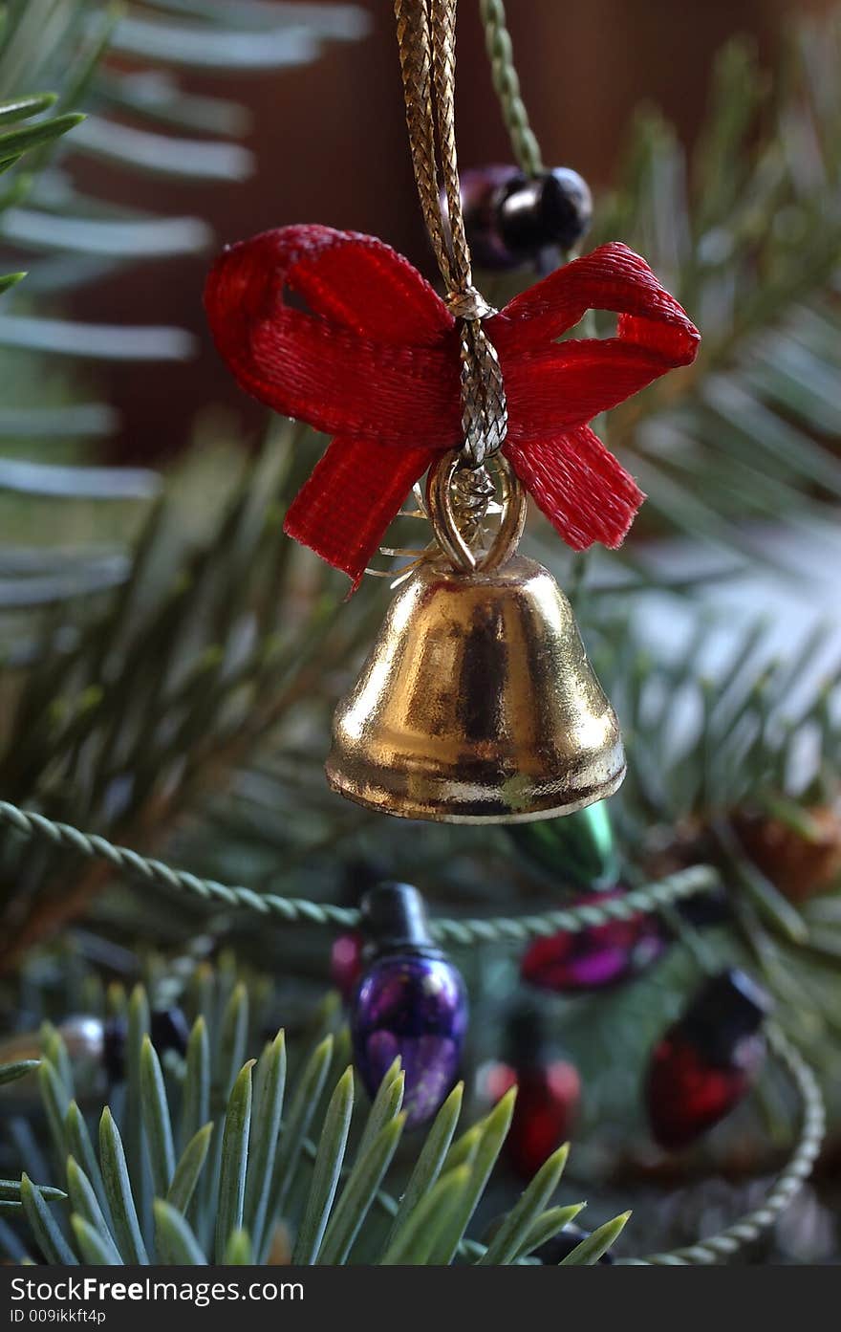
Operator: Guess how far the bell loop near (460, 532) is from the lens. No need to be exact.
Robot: 17 centimetres
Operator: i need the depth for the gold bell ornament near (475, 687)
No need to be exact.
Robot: 16 centimetres
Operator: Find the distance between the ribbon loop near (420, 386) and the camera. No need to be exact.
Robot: 16 centimetres
